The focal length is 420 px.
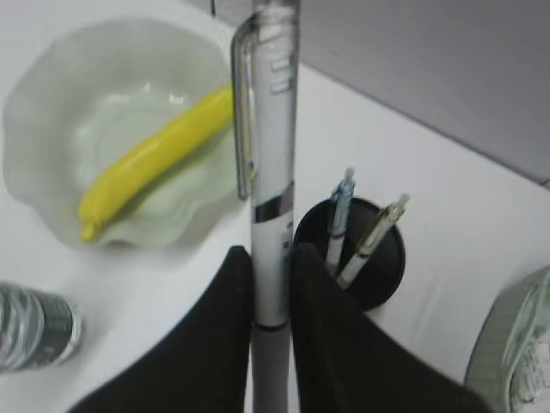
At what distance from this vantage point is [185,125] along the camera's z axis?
374mm

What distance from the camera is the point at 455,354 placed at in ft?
1.23

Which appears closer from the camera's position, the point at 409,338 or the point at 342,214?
the point at 342,214

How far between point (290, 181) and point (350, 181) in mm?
193

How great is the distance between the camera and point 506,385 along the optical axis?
289 millimetres

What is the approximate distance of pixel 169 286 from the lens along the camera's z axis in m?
0.38

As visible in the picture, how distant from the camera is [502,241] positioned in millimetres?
408

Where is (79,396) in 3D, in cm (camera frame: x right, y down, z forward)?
(-16.1, 16.8, 34.8)

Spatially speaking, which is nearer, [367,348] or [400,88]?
[367,348]

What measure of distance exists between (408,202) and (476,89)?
0.12 meters

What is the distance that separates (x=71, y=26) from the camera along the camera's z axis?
0.45 meters

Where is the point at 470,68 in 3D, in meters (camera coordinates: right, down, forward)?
(0.162, -0.103, 0.356)

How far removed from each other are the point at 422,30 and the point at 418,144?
12.3 cm

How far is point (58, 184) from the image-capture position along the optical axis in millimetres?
375

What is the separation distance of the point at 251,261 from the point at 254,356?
3.2cm

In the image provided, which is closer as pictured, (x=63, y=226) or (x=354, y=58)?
(x=63, y=226)

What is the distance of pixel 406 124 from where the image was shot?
1.444ft
